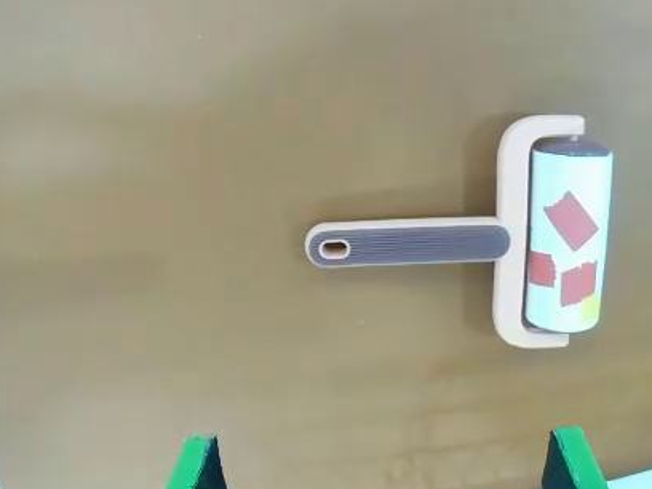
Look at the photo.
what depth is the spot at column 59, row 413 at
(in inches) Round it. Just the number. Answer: 14
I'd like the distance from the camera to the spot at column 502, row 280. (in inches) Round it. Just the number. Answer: 13
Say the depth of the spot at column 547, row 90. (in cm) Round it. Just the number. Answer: 31
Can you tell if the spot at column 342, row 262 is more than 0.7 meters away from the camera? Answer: No
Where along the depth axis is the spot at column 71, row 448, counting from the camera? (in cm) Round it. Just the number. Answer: 37
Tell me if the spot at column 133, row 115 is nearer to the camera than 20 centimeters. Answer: No
